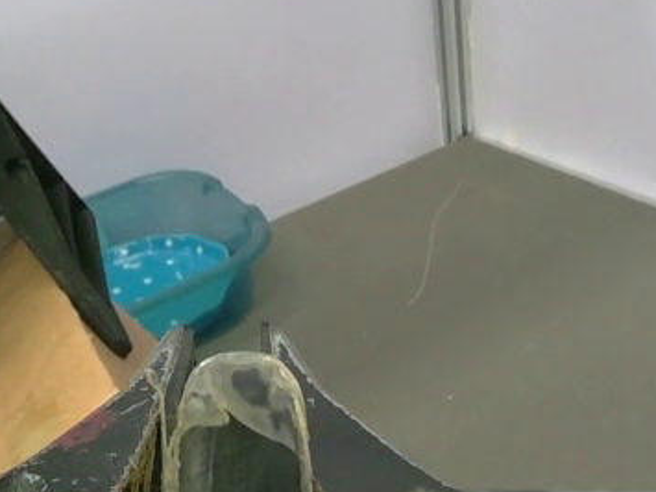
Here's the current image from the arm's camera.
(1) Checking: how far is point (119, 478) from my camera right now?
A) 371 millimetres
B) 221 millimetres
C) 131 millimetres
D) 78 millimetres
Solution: D)
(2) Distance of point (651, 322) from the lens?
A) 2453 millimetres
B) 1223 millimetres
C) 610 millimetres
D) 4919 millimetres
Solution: C)
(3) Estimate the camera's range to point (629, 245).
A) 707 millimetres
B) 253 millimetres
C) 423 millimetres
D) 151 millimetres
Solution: A)
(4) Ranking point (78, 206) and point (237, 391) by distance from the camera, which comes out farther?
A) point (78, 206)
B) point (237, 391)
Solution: A)
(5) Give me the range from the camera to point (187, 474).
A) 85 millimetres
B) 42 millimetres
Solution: A)
